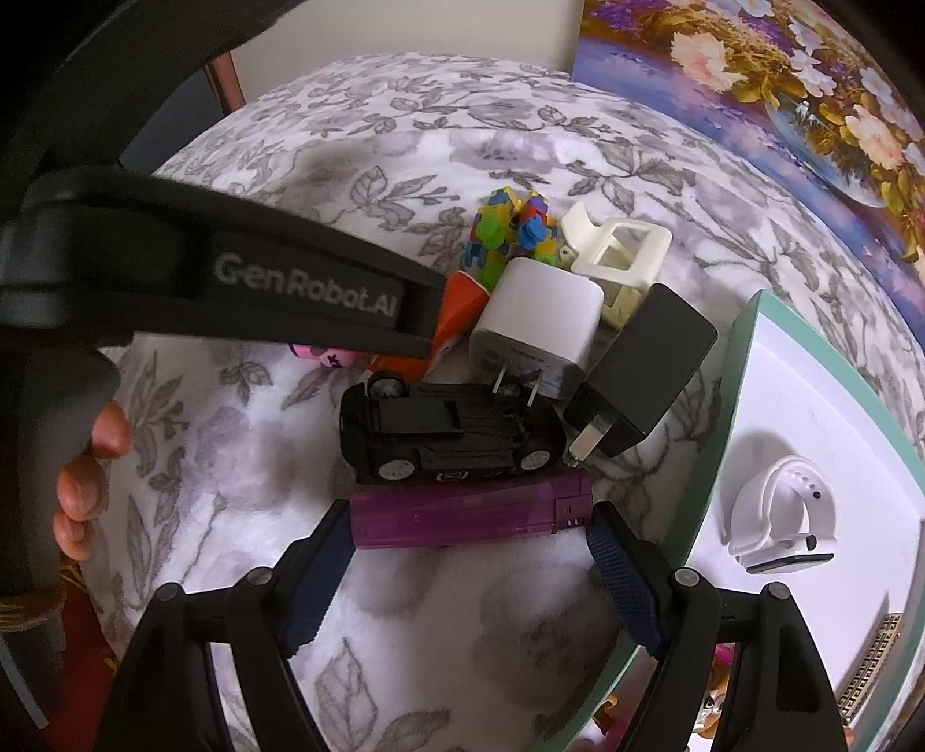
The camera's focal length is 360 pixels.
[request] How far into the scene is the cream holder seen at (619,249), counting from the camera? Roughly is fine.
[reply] 13 cm.
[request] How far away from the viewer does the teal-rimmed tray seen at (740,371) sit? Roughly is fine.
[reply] 11 cm.
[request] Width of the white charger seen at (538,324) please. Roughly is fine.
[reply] 4 cm.
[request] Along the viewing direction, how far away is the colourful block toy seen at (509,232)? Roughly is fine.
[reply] 13 cm.
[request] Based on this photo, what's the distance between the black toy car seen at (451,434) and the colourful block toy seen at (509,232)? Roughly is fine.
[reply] 8 cm.
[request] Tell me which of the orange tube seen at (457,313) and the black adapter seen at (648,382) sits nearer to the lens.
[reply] The black adapter.
